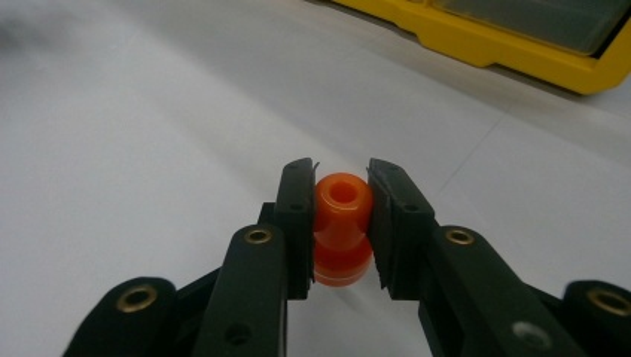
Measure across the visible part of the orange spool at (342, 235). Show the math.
Actual size ≈ 3.8 cm
Edge pixels: (341, 286), (344, 173)
Size in the image = sqrt((344 - 341)^2 + (286 - 173)^2) = 113 px
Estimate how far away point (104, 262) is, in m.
0.145
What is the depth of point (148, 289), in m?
0.060
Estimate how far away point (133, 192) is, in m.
0.171
